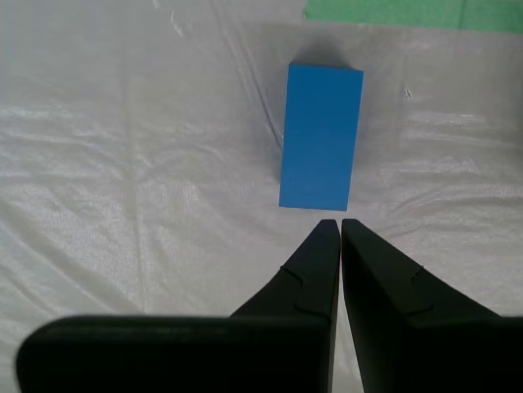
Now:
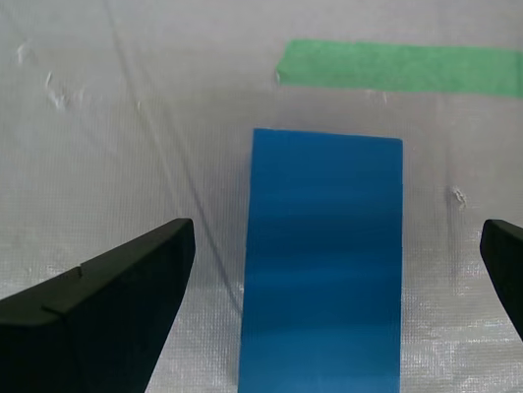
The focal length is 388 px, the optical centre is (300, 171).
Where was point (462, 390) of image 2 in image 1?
[393, 192]
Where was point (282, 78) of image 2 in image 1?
[307, 16]
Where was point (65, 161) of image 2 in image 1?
[187, 65]
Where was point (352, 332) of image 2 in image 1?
[330, 160]
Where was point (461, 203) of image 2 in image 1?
[408, 96]
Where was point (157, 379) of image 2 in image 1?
[241, 177]
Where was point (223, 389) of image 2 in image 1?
[273, 184]
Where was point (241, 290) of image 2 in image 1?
[281, 137]
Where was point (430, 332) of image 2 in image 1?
[380, 164]
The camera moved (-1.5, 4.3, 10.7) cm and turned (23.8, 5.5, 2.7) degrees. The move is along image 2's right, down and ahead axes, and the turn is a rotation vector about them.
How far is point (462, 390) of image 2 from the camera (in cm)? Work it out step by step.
In image 1: (393, 192)
Lens distortion: small
Without the rotation = (393, 192) rotated by (-23.8, -5.5, -2.7) degrees = (367, 361)
Parallax in x = 367 − 462 = -95 px
Pixels from centre = 367 − 300 = 67 px
Depth = (focal length × move right − pixels from centre × move ahead) / parallax = (388 × (-1.5) − 67 × 10.7) / (-95) = (-582 − 716.9) / (-95) = -1298.9 / (-95) = 13.7 cm
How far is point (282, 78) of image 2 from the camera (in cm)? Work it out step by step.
In image 1: (307, 16)
Lens distortion: small
Without the rotation = (307, 16) rotated by (-23.8, -5.5, -2.7) degrees = (267, 185)
Parallax in y = 185 − 78 = 107 px
Pixels from centre = 185 − 171 = 14 px
Depth = (focal length × move down − pixels from centre × move ahead) / parallax = (388 × 4.3 − 14 × 10.7) / 107 = (1668.4 − 149.8) / 107 = 1518.6 / 107 = 14.2 cm
